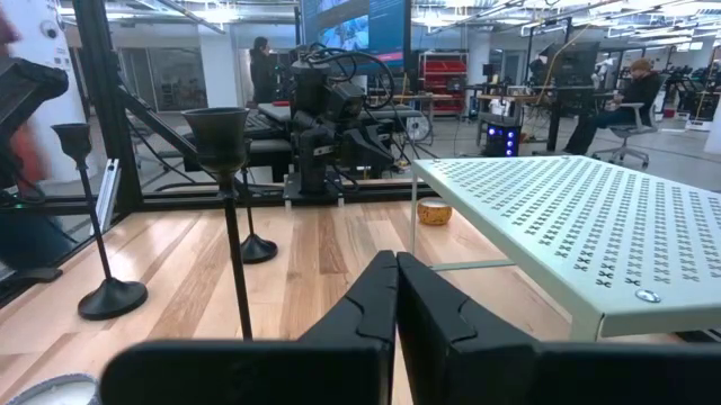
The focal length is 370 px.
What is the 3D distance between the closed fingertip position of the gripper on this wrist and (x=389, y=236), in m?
0.494

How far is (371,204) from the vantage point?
2.487 ft

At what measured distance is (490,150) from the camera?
16.072ft

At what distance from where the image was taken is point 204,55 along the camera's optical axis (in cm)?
470.7

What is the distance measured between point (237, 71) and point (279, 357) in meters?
5.334

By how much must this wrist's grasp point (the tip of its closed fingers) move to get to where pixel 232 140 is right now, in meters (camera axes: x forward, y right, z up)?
(0.069, -0.073, 0.050)

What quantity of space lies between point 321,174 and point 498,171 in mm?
421

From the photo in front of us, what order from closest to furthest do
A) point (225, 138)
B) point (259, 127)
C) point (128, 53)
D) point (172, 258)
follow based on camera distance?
point (225, 138) < point (172, 258) < point (259, 127) < point (128, 53)

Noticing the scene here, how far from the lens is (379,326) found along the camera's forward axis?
0.063m

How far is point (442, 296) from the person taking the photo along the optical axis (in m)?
0.076

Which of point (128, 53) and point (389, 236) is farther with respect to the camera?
point (128, 53)

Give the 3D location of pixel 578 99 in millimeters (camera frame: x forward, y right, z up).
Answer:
(4256, 2558, 1229)

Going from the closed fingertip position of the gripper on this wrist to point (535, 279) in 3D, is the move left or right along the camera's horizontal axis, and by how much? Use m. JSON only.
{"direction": "right", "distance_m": 0.086}

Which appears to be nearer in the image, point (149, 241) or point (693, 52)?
point (149, 241)

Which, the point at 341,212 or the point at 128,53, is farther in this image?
the point at 128,53

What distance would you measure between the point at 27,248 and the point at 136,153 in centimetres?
23.4

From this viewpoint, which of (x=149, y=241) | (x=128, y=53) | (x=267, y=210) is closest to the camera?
(x=149, y=241)

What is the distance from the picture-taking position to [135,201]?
0.702m

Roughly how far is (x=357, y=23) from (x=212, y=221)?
2.433ft

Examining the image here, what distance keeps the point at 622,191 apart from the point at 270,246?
43.3 centimetres

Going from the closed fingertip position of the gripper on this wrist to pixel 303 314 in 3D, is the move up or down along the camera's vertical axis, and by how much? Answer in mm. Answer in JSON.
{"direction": "down", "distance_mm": 103}

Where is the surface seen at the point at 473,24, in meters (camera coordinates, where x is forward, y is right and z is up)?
(4.794, 1.496, 2.376)

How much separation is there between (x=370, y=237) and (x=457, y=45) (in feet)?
16.557

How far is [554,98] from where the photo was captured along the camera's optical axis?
4.375m

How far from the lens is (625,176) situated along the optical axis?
36.9 cm

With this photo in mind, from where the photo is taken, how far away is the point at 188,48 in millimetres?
4675

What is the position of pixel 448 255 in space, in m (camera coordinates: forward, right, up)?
(0.533, 0.129, -0.075)
